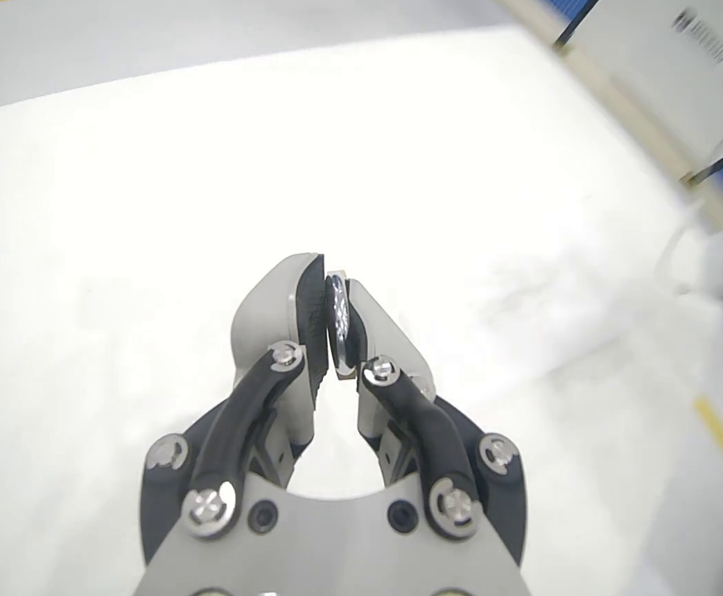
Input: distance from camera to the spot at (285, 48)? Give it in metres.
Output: 1.333 metres
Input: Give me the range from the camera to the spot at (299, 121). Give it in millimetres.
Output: 306 millimetres
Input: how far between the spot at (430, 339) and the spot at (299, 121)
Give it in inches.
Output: 9.2 inches
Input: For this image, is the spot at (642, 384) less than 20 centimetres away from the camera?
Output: no
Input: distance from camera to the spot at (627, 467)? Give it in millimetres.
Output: 318 millimetres
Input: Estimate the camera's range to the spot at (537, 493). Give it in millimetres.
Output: 269 millimetres
